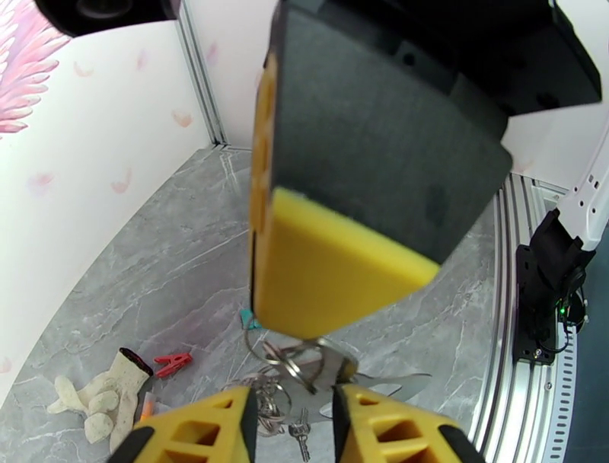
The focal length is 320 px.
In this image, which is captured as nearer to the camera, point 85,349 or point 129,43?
point 85,349

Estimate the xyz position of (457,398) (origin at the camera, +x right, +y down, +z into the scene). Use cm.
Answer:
(18.4, 18.5, 29.7)

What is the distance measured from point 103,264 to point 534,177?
36.22 inches

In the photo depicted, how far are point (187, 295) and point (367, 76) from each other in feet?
1.55

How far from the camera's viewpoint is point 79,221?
0.53 meters

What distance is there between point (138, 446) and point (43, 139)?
0.61 meters

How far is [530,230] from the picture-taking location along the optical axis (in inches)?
17.37

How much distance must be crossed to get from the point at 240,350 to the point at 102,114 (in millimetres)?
532

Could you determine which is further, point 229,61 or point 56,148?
point 229,61

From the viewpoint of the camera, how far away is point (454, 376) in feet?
1.04

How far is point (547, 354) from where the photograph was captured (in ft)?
0.95

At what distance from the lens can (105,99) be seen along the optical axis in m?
0.52

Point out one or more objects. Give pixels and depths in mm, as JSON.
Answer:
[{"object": "tiny grey-silver metal keys", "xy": [299, 435], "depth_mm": 302}]

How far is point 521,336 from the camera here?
32.0 cm

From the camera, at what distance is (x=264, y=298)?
6.4 centimetres

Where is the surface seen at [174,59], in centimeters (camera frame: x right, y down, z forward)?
(-30.4, -43.9, 64.7)

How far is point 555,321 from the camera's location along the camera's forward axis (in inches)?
12.32

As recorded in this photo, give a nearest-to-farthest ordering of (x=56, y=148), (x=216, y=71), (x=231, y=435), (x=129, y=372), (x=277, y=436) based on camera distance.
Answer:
(x=231, y=435) < (x=277, y=436) < (x=129, y=372) < (x=56, y=148) < (x=216, y=71)
